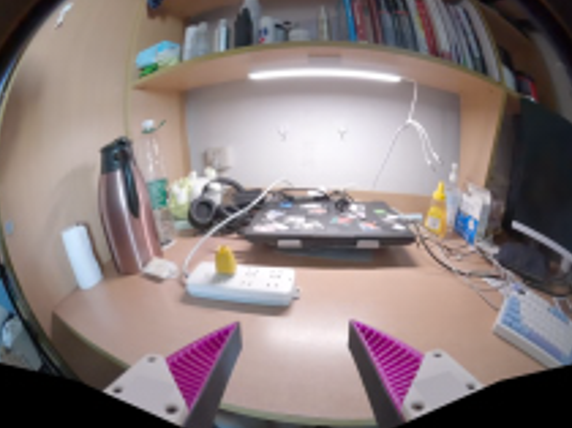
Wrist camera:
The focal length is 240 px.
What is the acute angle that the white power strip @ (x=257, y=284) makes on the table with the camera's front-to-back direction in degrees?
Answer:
~81 deg
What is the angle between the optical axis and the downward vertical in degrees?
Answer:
~71 deg
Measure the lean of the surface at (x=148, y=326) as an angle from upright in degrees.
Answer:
~90 deg
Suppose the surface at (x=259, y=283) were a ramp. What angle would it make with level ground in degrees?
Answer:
~2 deg
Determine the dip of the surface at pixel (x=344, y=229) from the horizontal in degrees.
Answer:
~2 deg
